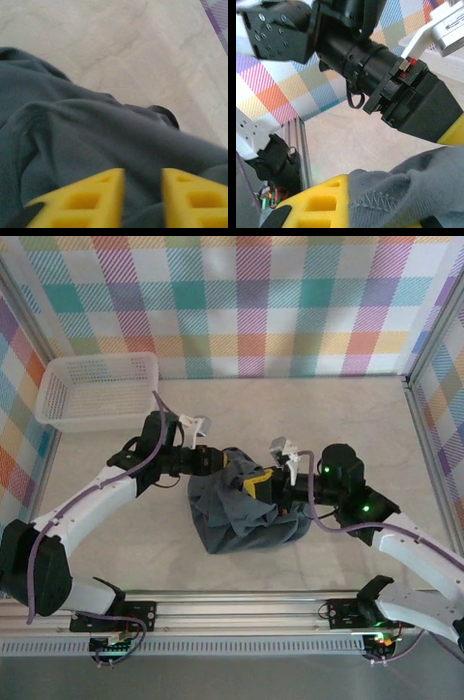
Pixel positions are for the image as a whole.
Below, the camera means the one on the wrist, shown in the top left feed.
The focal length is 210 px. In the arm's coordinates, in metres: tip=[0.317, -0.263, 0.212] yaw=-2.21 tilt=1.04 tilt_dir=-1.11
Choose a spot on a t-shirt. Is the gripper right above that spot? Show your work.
T-shirt: pixel (69, 137)
Spot straight below the gripper: (36, 189)
Offset right in the picture ≈ -0.002 m
Offset up in the picture ≈ 0.040 m
Picture right, in the arm's axes = (cos(yaw), sin(yaw)) = (cos(-2.21), sin(-2.21)) = (-0.597, -0.803)
Picture up, in the arm's axes = (-sin(yaw), cos(yaw)) = (0.803, -0.597)
Move = offset right · picture right + offset up · picture up = -0.002 · (-0.597, -0.803) + 0.040 · (0.803, -0.597) = (0.033, -0.022) m
Goal = tip + move = (0.317, -0.263) + (0.033, -0.022) = (0.350, -0.285) m
Length of the move = √(0.033² + (-0.022)²) = 0.040 m
Lined up (within 0.02 m)? 0.040 ≥ 0.02, so no
